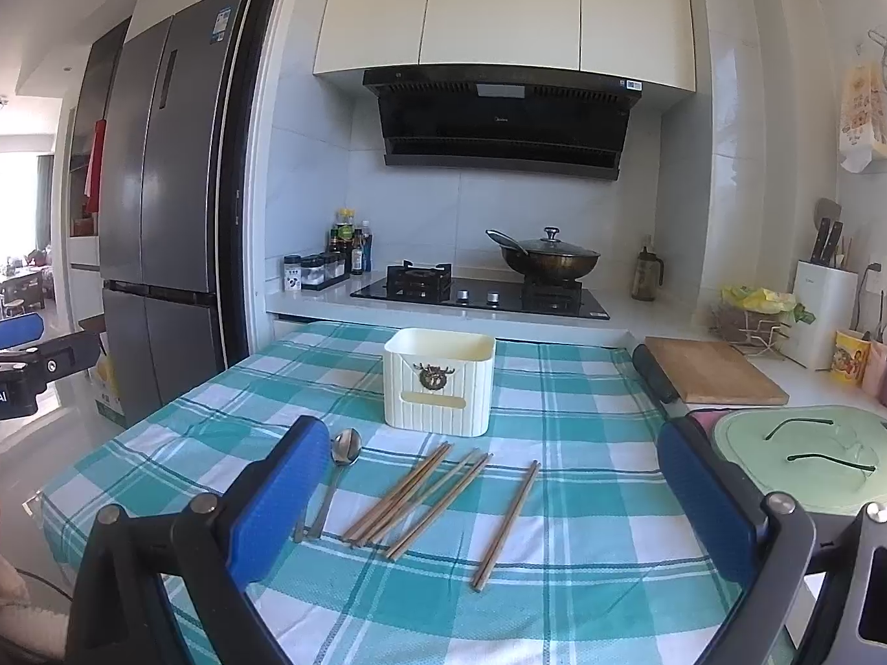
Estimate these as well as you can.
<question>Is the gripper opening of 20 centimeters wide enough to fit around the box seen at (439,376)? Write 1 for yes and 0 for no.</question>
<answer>1</answer>
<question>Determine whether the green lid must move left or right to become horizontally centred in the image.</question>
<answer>Left</answer>
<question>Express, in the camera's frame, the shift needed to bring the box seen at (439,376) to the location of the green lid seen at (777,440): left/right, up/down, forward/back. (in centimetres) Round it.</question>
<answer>46 centimeters to the right, then 8 centimeters down, then 14 centimeters back</answer>
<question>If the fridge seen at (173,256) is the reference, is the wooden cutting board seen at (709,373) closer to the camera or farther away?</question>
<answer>Closer</answer>
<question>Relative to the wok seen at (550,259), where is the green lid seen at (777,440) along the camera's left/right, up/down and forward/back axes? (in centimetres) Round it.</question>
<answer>21 centimeters to the right, then 30 centimeters down, then 72 centimeters back</answer>
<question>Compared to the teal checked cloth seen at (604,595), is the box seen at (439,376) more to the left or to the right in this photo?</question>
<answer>Left</answer>
